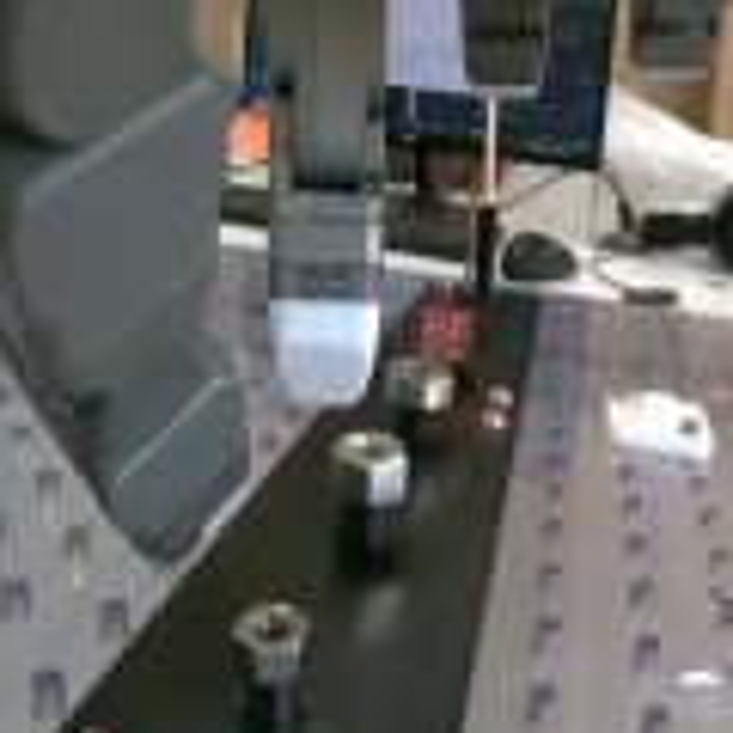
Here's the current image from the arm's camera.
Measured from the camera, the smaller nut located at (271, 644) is 15.1 centimeters away.
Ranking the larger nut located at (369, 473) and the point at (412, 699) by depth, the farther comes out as the larger nut located at (369, 473).
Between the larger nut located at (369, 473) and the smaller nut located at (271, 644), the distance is 6.5 centimeters.
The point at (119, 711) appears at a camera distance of 15.9 centimeters.
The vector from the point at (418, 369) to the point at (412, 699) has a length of 13.4 centimeters.
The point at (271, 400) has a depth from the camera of 32.7 centimeters.
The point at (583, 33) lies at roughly 110.8 centimeters from the camera.
